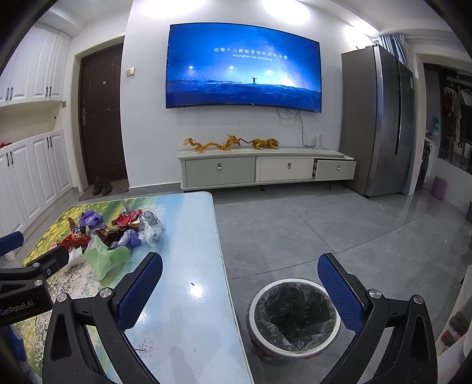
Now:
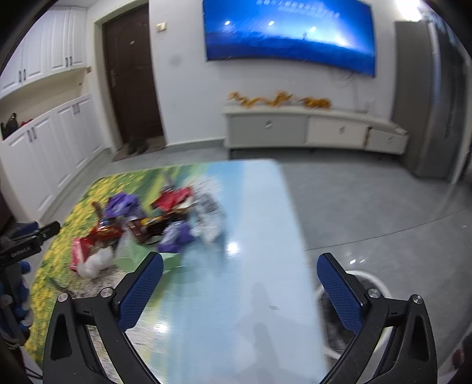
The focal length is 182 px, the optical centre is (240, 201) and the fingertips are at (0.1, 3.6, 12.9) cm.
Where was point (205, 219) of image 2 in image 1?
[148, 228]
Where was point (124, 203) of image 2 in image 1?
[93, 217]
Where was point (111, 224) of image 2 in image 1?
[82, 233]
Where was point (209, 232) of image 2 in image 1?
[150, 237]
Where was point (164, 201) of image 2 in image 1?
[123, 221]
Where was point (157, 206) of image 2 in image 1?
[117, 223]
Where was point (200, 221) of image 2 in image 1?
[145, 229]
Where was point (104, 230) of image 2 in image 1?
[77, 236]
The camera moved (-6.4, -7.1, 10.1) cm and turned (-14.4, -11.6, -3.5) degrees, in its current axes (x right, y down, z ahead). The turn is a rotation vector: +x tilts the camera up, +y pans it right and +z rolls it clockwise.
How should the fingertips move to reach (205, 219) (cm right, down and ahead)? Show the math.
Match in image 1: (148, 228)
Lens distortion: large, but it has little effect on this depth
With the camera's turn undone = (148, 228) rotated by (14.4, 11.6, 3.5) degrees = (191, 177)
Shift in y = 177 - 219 = -42 px
Pixels from centre = 177 - 201 = -24 px
Depth = (focal length * move down - pixels from centre * move ahead) / shift = (182 * (-7.1) - (-24) * 10.1) / (-42) = (-1292.2 - (-242.4)) / (-42) = -1049.8 / (-42) = 25.0 cm
Right of the camera = (x - centre x) * depth / focal length = (205 - 240) * 25.0 / 182 = -4.8 cm
Down from the camera = (y - centre y) * depth / focal length = (219 - 201) * 25.0 / 182 = 2.5 cm
Offset = (right, down, depth) - fingertips = (-4.8, 2.5, 25.0) - (0.1, 3.6, 12.9) = (-4.9, -1.1, 12.1) cm
Between the fingers? no
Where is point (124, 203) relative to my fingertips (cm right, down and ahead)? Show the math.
Match in image 1: (93, 217)
Lens distortion: too large to triangulate
Depth ≈ 26.9 cm
Right of the camera ≈ -20.0 cm
Down from the camera ≈ 0.4 cm
Offset = (right, down, depth) - fingertips = (-20.0, 0.4, 26.9) - (0.1, 3.6, 12.9) = (-20.1, -3.2, 14.0) cm
Between the fingers? no
